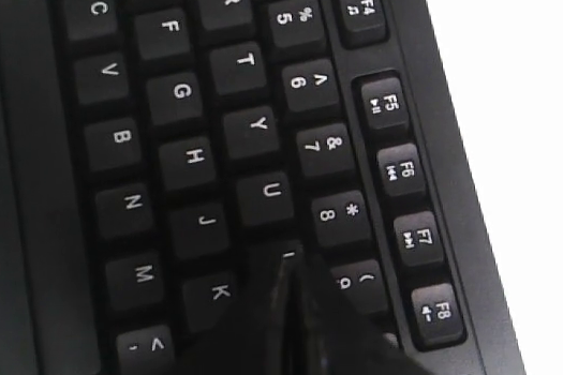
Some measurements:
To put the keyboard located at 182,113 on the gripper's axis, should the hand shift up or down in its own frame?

The gripper should go up.

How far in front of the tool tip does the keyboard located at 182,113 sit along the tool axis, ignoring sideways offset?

Still 0.047m.

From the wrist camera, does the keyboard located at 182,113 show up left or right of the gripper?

Confirmed: left.

